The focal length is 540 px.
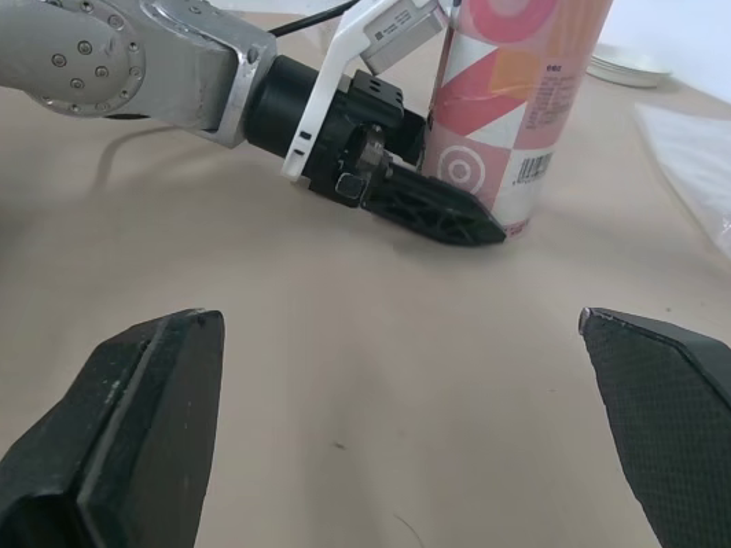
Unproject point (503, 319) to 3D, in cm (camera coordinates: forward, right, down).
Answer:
(23.8, 6.1, 2.0)

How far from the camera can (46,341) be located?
0.19 metres

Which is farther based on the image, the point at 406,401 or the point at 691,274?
the point at 691,274

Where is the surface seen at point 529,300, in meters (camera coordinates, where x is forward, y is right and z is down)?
(0.253, 0.077, 0.012)

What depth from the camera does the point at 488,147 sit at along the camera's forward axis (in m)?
0.24

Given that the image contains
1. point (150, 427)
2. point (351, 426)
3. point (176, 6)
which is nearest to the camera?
point (150, 427)

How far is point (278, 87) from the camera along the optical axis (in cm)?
24.9

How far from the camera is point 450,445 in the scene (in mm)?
177

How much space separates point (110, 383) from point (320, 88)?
7.79 inches

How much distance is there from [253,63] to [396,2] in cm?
6.9

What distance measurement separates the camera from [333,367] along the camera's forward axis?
7.78 inches

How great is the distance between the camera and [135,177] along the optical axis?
28.6 cm

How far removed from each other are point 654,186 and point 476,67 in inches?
8.30

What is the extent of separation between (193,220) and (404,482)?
16.5 centimetres

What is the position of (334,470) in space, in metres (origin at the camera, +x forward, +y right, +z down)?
(0.164, -0.010, 0.060)

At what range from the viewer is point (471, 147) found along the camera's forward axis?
9.75 inches

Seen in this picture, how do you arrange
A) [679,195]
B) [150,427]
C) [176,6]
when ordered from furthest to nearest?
1. [679,195]
2. [176,6]
3. [150,427]

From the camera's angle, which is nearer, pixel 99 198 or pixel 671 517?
pixel 671 517

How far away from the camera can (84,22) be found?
206mm

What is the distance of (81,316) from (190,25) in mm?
134

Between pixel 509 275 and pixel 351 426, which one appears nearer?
pixel 351 426

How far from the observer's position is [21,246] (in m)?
0.22

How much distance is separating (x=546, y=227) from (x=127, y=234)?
221 millimetres
